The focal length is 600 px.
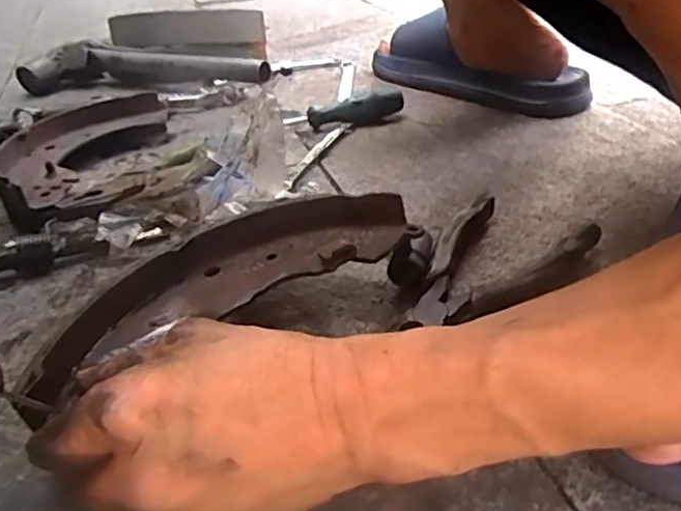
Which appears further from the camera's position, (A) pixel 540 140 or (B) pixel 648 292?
(A) pixel 540 140

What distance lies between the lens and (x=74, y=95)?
0.776 meters

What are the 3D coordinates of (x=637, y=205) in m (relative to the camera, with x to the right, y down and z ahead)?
(0.222, -0.037, 0.427)

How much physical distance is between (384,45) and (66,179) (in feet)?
1.365

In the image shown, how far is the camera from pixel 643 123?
0.566 metres

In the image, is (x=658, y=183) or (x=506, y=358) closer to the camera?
(x=506, y=358)

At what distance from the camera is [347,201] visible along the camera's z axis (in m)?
0.360

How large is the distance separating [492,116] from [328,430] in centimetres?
46.4

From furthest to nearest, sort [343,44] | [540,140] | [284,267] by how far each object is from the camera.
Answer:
1. [343,44]
2. [540,140]
3. [284,267]

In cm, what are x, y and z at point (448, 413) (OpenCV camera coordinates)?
(4.0, 5.7, 21.5)

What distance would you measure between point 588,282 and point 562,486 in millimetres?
91

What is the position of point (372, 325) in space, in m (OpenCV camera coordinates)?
(0.020, 0.041, 0.350)

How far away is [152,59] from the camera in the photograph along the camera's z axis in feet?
2.475

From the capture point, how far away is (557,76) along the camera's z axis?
1.980ft

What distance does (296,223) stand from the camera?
0.371 m

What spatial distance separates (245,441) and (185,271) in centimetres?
16.8

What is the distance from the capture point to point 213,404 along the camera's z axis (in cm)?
21.0

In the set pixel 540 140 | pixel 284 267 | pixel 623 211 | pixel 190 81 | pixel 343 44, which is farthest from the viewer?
pixel 343 44

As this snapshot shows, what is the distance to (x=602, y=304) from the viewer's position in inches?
8.26

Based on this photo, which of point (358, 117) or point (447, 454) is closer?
point (447, 454)

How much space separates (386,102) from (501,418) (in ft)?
1.536

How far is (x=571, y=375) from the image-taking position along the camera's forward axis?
19.9 centimetres

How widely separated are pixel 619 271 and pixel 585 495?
9.6 centimetres
